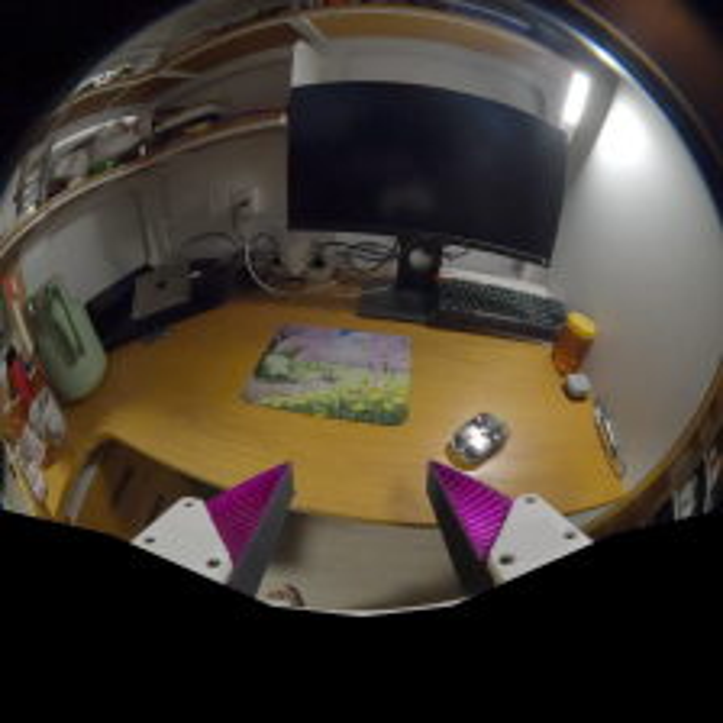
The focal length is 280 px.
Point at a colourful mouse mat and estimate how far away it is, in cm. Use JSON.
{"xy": [334, 372], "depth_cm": 47.6}
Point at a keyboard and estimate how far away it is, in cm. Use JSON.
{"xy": [485, 311], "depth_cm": 56.2}
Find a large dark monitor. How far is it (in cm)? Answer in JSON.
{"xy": [424, 169], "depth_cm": 41.7}
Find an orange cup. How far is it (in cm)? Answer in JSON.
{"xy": [576, 337], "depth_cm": 44.9}
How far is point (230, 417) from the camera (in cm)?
39.3
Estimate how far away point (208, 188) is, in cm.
68.0
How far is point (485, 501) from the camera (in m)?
0.10
